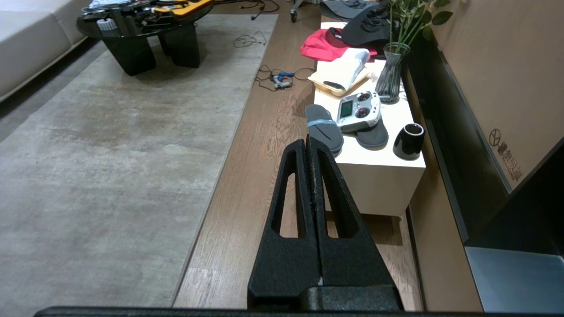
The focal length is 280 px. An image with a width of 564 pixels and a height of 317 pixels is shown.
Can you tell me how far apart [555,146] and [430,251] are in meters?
0.567

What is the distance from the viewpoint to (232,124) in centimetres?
173.4

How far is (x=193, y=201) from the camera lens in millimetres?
1358

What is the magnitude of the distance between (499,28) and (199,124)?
148.4 centimetres

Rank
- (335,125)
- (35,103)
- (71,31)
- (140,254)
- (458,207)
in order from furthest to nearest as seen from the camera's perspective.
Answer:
(71,31) > (35,103) > (140,254) > (335,125) > (458,207)

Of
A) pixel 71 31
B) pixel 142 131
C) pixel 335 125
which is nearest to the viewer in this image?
pixel 335 125

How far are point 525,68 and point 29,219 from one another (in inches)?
76.96

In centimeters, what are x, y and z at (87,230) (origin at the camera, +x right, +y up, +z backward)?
(-87.7, -34.0, -128.1)

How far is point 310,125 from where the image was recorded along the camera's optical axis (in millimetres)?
1023

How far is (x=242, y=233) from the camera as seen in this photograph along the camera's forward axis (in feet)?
4.044

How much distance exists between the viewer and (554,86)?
0.556m

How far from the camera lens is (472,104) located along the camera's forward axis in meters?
0.839

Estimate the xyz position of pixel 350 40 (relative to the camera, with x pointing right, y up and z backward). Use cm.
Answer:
(36.4, 59.6, -145.3)

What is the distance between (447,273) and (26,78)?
8.804ft

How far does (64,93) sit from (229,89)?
122.8 centimetres

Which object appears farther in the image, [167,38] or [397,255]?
[167,38]

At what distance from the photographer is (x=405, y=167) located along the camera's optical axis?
0.940 metres

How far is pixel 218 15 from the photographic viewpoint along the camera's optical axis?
2962 millimetres

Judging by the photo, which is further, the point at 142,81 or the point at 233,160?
the point at 142,81

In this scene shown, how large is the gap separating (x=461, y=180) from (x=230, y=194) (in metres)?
0.963

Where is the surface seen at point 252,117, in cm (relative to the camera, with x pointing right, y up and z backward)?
(-17.0, 24.0, -177.5)

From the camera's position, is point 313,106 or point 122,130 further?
point 122,130

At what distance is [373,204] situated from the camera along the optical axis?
1.103 m
